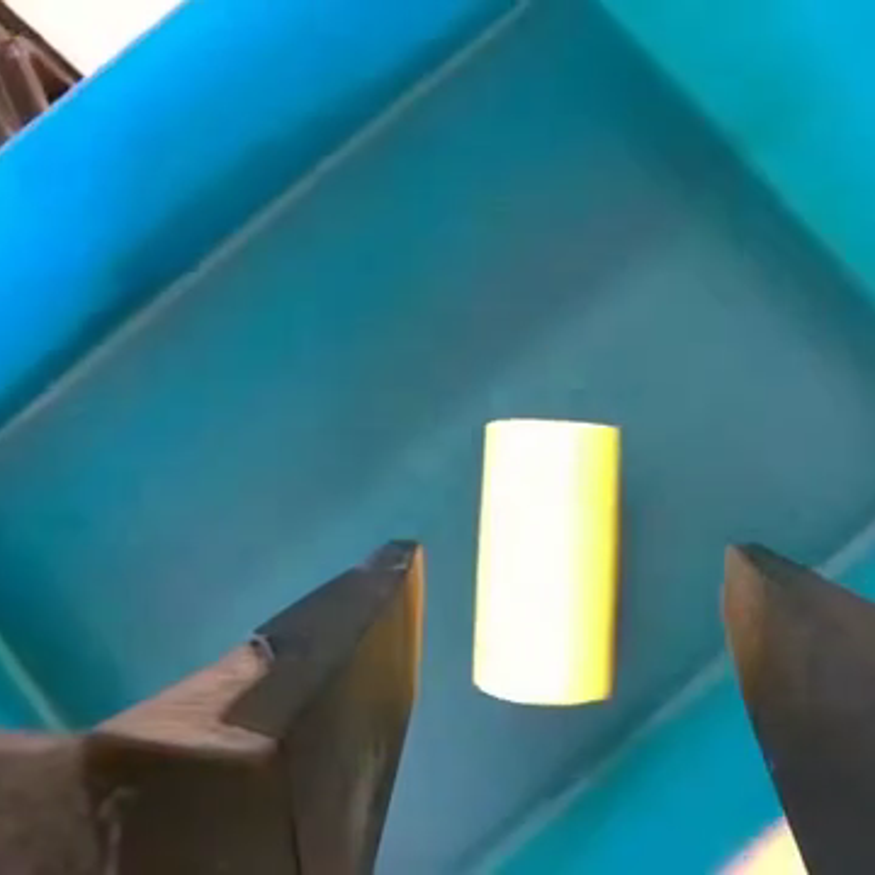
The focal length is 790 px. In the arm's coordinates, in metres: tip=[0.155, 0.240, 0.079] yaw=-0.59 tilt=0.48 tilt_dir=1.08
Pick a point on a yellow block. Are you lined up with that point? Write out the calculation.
Yellow block: pixel (548, 560)
Going straight down, the gripper lands at: (577, 568)
Offset right in the picture ≈ -0.006 m
Offset up in the picture ≈ 0.002 m
Picture right, in the arm's axes = (cos(yaw), sin(yaw)) = (cos(-0.59), sin(-0.59)) = (0.831, -0.556)
Picture up, in the arm's axes = (-sin(yaw), cos(yaw)) = (0.556, 0.831)
Move = offset right * picture right + offset up * picture up = -0.006 * (0.831, -0.556) + 0.002 * (0.556, 0.831) = (-0.004, 0.005) m
New position = tip + move = (0.155, 0.240) + (-0.004, 0.005) = (0.151, 0.245) m
Length of the move = sqrt((-0.004)^2 + 0.005^2) = 0.006 m
Lined up (within 0.02 m)? 0.006 < 0.02, so yes
